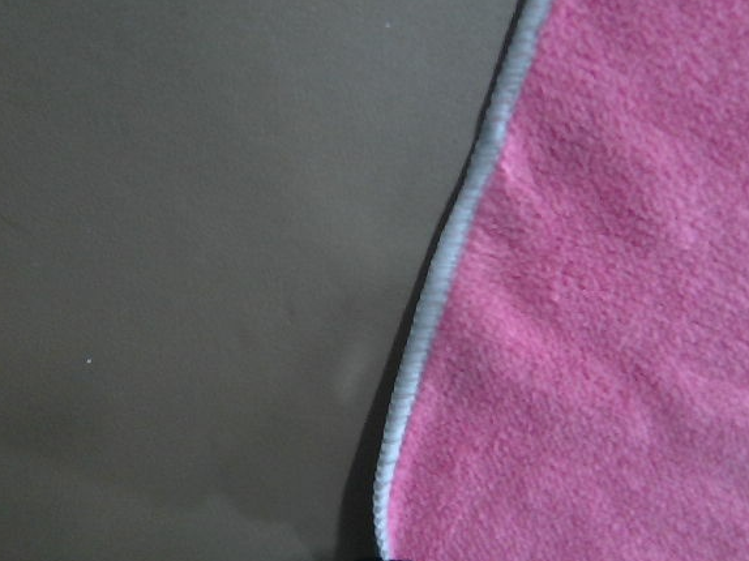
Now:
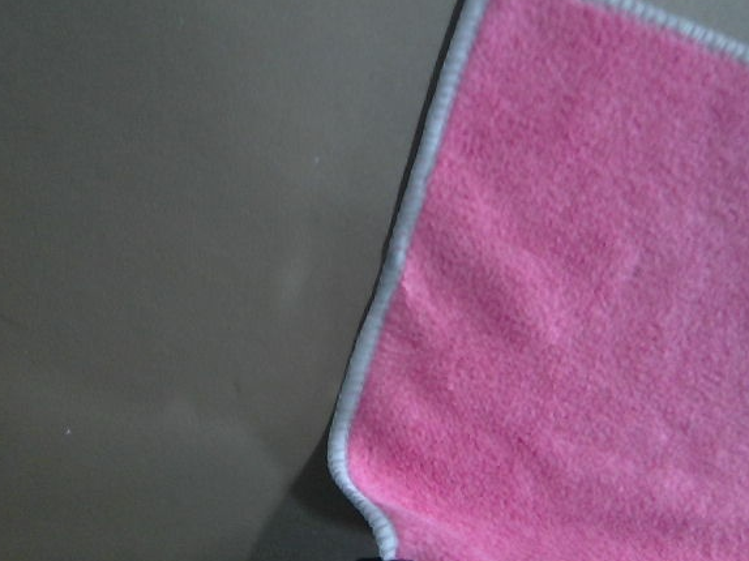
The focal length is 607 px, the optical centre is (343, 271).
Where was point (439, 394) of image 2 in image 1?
[540, 307]
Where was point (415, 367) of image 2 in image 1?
[513, 272]
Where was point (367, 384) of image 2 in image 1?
[452, 293]
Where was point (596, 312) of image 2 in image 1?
[743, 213]
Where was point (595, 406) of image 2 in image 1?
[734, 331]
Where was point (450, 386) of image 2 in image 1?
[555, 298]
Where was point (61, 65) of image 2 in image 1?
out of view
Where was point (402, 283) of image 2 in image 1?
[501, 164]
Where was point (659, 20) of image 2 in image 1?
out of view
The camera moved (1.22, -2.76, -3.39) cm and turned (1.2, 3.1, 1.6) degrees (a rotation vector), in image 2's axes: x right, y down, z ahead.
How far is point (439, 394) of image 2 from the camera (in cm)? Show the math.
In image 1: (540, 307)
Lens distortion: small
Corrected for the turn = (540, 307) rotated by (-1.2, -3.1, -1.6) degrees = (506, 314)
Shift in y = 314 - 394 = -80 px
Pixels from centre = 314 - 271 = 43 px
Depth = (focal length × move down - pixels from centre × move ahead) / shift = (607 × (-2.76) - 43 × (-3.39)) / (-80) = (-1675.32 - (-145.77)) / (-80) = -1529.55 / (-80) = 19.1 cm
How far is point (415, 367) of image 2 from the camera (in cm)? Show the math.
In image 1: (513, 272)
Lens distortion: small
Corrected for the turn = (513, 272) rotated by (-1.2, -3.1, -1.6) degrees = (478, 280)
Shift in y = 280 - 367 = -87 px
Pixels from centre = 280 - 271 = 9 px
Depth = (focal length × move down - pixels from centre × move ahead) / shift = (607 × (-2.76) - 9 × (-3.39)) / (-87) = (-1675.32 - (-30.51)) / (-87) = -1644.81 / (-87) = 18.9 cm
